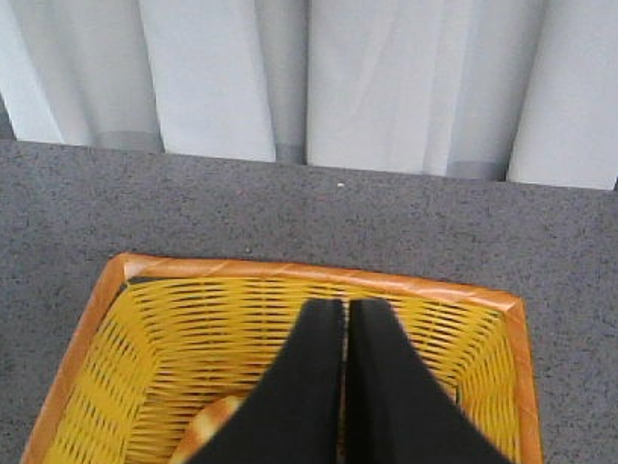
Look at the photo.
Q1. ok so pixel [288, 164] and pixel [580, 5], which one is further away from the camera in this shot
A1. pixel [288, 164]

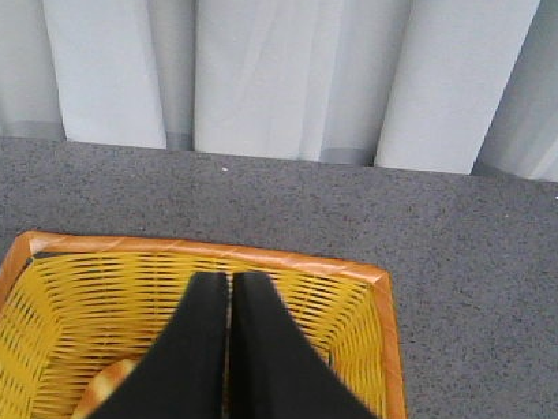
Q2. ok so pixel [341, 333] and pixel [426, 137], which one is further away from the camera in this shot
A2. pixel [426, 137]

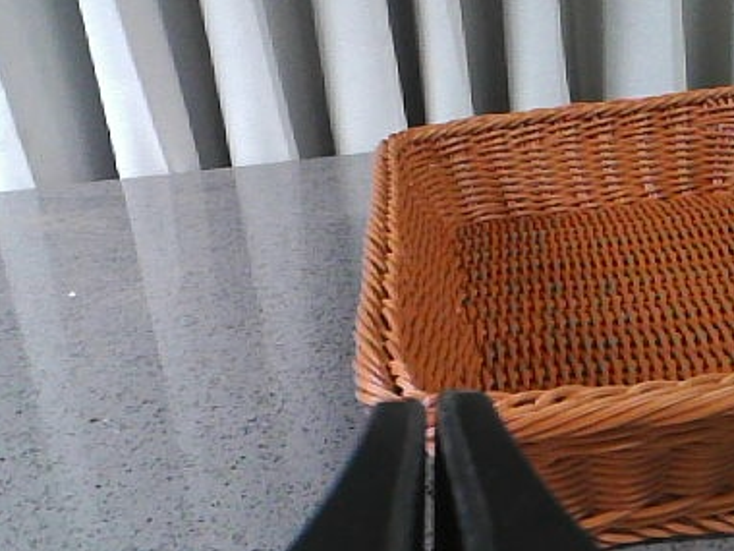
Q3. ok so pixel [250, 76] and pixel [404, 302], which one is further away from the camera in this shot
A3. pixel [250, 76]

